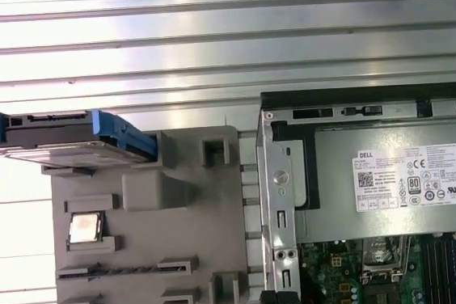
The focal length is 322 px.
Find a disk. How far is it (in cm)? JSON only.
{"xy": [73, 139], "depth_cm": 22.1}
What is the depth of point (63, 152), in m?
0.248
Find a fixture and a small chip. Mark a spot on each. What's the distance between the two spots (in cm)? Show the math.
Fixture: pixel (162, 228), depth ≈ 36.5 cm
Small chip: pixel (85, 228), depth ≈ 35.4 cm
Gap across the image ≈ 8.4 cm
Depth gap = 36.5 − 35.4 = 1.1 cm
Total distance = √(gap across the image² + depth gap²) = √(8.4² + 1.1²) = 8.5 cm
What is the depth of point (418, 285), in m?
0.361
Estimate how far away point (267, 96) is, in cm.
20.7
